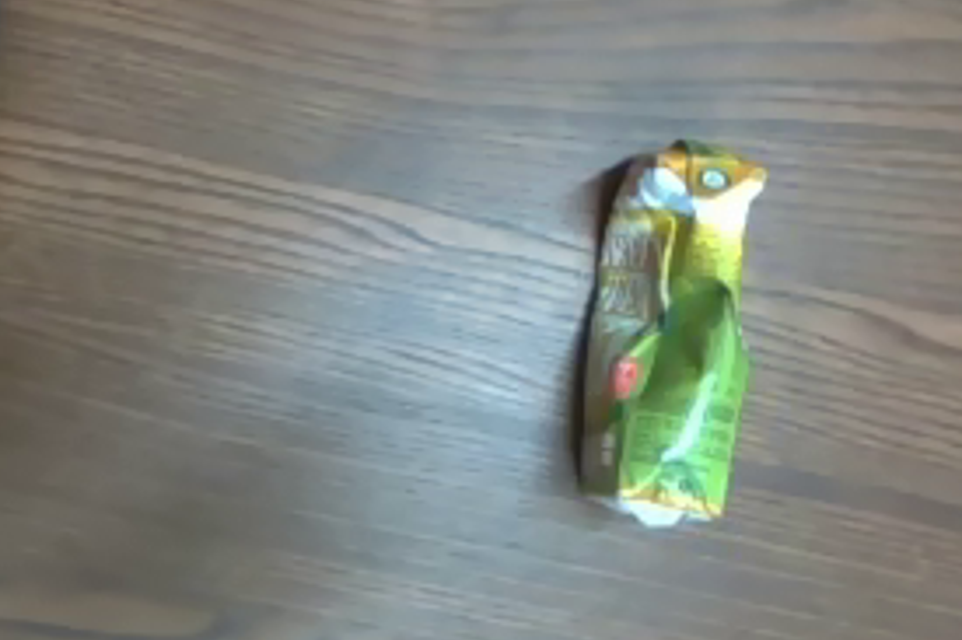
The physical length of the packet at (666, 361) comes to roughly 136 mm.
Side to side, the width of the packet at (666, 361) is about 55 mm.
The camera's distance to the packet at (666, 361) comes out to 392 mm.
